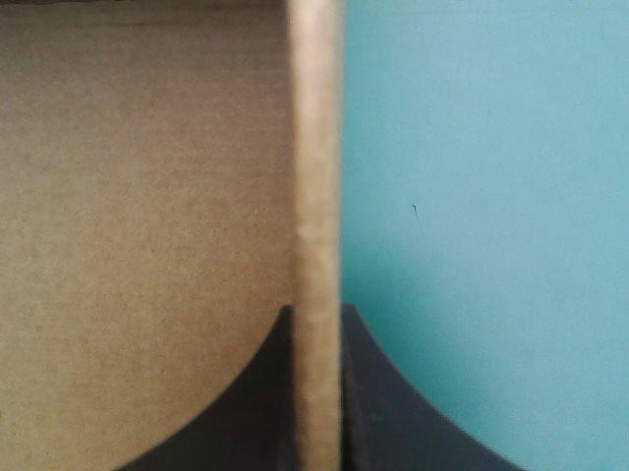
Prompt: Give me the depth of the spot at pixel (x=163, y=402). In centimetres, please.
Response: 15.1 centimetres

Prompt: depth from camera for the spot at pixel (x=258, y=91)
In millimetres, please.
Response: 141 millimetres

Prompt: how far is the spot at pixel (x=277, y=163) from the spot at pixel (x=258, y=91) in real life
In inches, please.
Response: 0.8 inches

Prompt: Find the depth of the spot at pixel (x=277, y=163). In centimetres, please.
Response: 14.4 centimetres

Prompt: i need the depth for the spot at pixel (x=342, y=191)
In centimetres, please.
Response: 35.6 centimetres

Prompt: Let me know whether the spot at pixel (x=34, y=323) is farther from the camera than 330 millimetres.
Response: no

